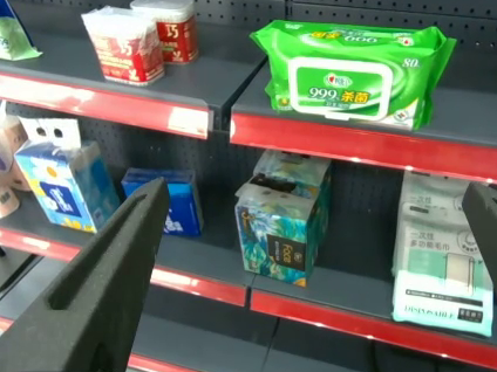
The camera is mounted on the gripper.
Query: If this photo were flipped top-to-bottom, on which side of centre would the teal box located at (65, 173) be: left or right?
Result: left
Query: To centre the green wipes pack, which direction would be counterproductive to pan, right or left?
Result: left
